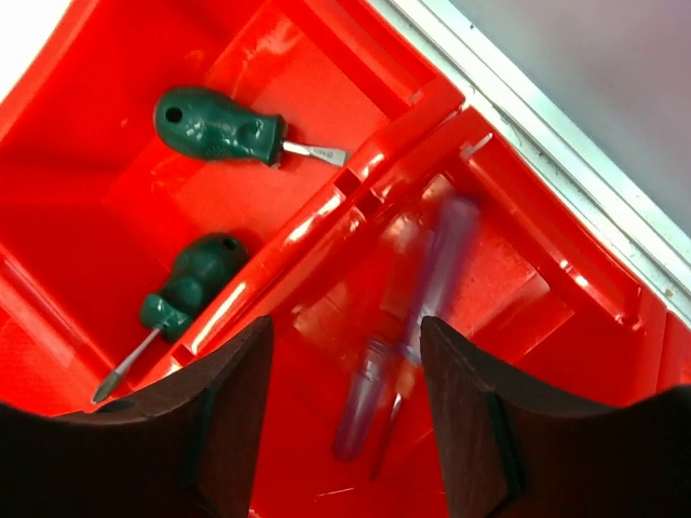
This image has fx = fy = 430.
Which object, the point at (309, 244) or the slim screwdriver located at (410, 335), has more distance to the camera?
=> The slim screwdriver located at (410, 335)
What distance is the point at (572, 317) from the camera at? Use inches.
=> 8.1 inches
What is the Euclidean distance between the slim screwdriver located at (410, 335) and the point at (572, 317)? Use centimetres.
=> 8.1 centimetres
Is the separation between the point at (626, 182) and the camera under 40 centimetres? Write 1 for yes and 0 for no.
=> 1
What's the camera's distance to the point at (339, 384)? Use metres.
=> 0.228 metres
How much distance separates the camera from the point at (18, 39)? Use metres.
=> 0.235 metres
